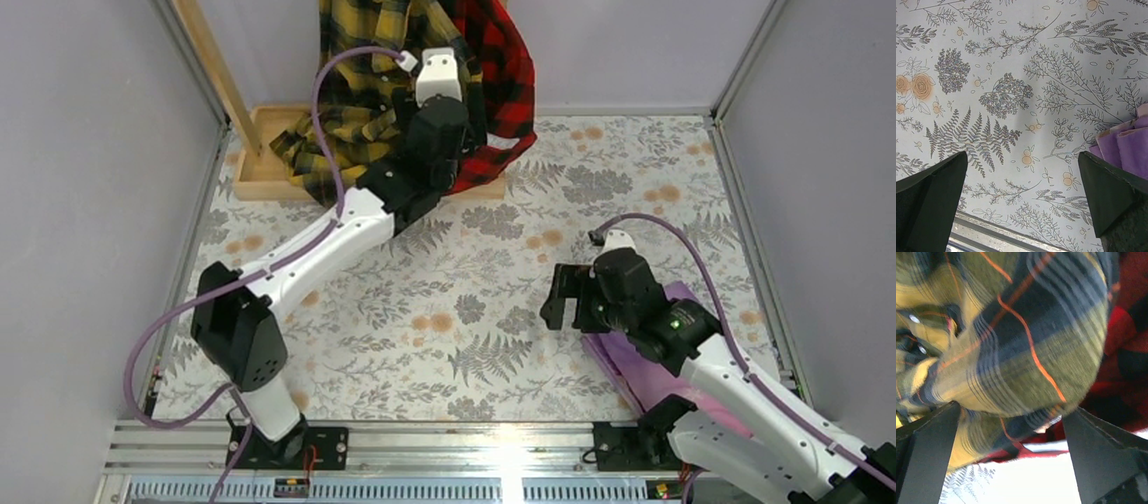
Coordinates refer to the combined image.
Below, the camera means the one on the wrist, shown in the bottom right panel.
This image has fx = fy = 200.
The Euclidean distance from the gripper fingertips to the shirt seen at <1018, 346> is 2.4 inches.
